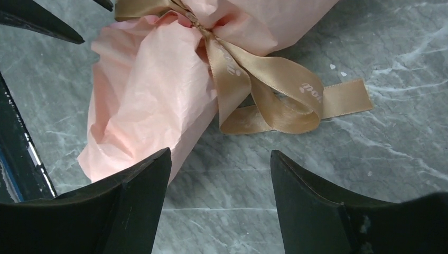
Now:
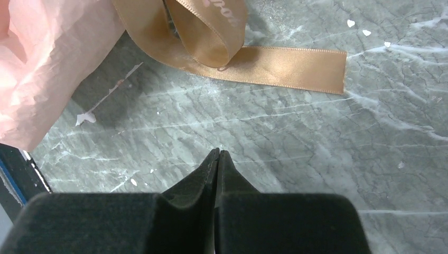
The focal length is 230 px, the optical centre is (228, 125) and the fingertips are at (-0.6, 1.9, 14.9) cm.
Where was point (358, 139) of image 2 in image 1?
[338, 152]
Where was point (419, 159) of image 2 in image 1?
[382, 168]
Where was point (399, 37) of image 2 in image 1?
[365, 79]
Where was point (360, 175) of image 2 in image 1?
[340, 181]
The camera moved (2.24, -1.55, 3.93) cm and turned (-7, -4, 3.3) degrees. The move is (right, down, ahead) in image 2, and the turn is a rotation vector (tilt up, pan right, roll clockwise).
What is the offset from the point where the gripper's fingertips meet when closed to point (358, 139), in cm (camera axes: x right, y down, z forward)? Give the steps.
Same point in image 1: (338, 152)
Lens distortion: small
With the camera's turn undone = (338, 152) rotated by (7, 4, -3.3) degrees = (358, 117)
Disparity in y = 117 - 139 = -22 px
Pixels from centre = 117 - 125 = -8 px
Depth = (focal length * move down - pixels from centre * move ahead) / disparity = (230 * (-1.55) - (-8) * 3.93) / (-22) = (-356.5 - (-31.44)) / (-22) = -325.06 / (-22) = 14.8 cm
Right of the camera = (x - centre x) * depth / focal length = (358 - 228) * 14.8 / 230 = 8.4 cm
Down from the camera = (y - centre y) * depth / focal length = (139 - 125) * 14.8 / 230 = 0.9 cm
From the fingertips = (right, down, depth) - fingertips = (8.4, 0.9, 14.8) - (-0.6, 1.9, 14.9) = (9.0, -1.0, -0.1) cm
Between the fingers? no
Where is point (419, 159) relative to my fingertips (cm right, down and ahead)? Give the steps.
Same point in image 1: (382, 168)
Lens distortion: small
With the camera's turn undone = (382, 168) rotated by (7, 4, -3.3) degrees = (406, 131)
Disparity in y = 131 - 159 = -28 px
Pixels from centre = 131 - 125 = 6 px
Depth = (focal length * move down - pixels from centre * move ahead) / disparity = (230 * (-1.55) - 6 * 3.93) / (-28) = (-356.5 - 23.58) / (-28) = -380.08 / (-28) = 13.6 cm
Right of the camera: about 11.5 cm
Down from the camera: about 2.0 cm
From the fingertips = (right, down, depth) - fingertips = (11.5, 2.0, 13.6) - (-0.6, 1.9, 14.9) = (12.1, 0.1, -1.3) cm
Between the fingers? no
